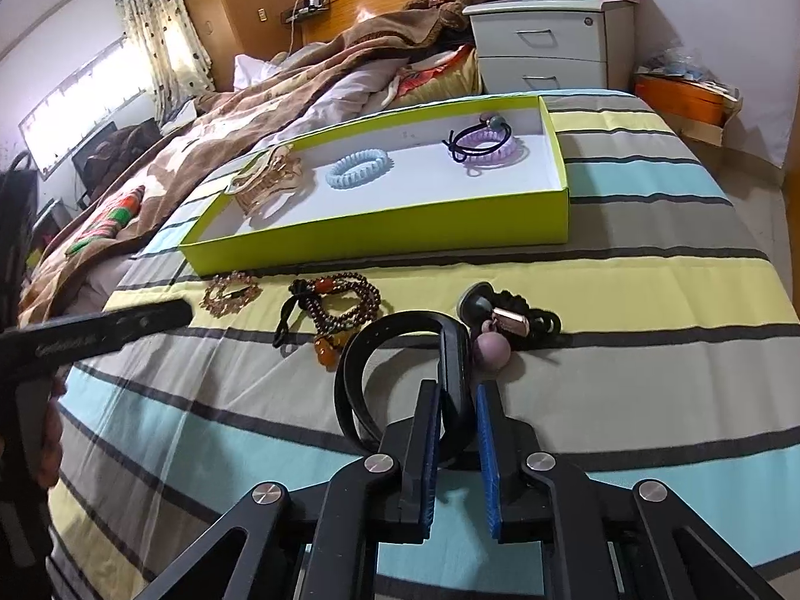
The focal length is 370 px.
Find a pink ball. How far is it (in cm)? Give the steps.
Position in the image: (492, 348)
Edges: (492, 331), (492, 371)
Apparent span = 371 - 331 = 40 px
Physical span ~ 1.6 cm
Distance from the camera = focal length * physical span / apparent span = 370 * 1.6 / 40 = 14.8 cm
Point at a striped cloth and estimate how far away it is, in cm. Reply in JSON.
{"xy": [682, 372], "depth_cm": 12.5}
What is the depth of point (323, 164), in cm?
31.4
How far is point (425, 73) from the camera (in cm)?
89.0
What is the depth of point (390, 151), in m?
0.300
